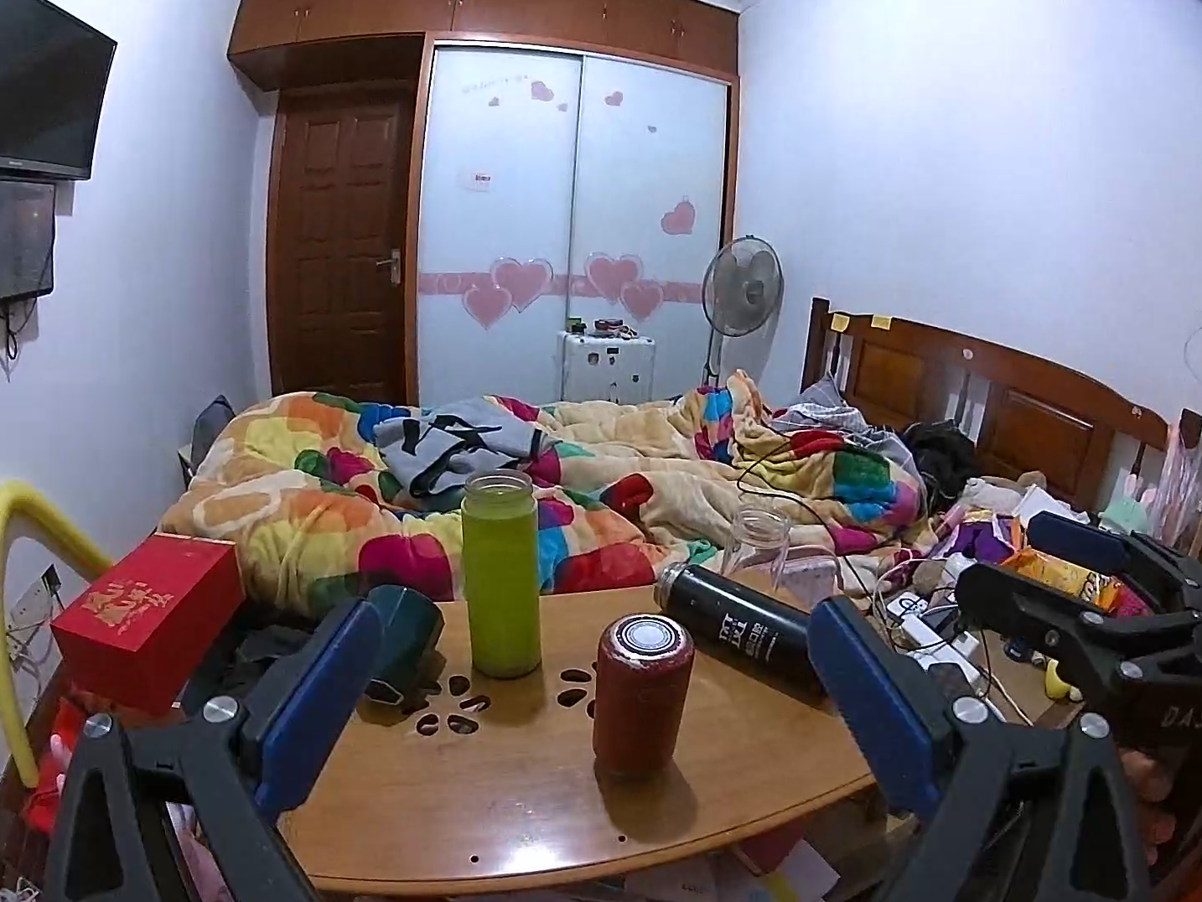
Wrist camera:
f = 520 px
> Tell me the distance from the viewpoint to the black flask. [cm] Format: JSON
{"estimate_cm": 45.4}
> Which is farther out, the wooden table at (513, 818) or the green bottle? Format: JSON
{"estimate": "green bottle"}
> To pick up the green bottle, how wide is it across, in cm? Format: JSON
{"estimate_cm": 6.2}
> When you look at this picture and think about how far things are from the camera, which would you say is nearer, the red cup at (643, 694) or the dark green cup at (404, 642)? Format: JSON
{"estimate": "red cup"}
